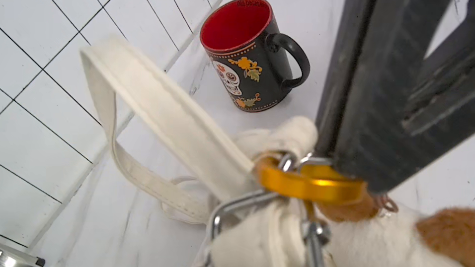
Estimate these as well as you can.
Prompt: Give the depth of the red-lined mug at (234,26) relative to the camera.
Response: The red-lined mug at (234,26) sits about 47 cm away.

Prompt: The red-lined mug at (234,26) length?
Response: 15 cm or so.

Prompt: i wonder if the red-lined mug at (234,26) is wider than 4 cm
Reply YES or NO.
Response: YES

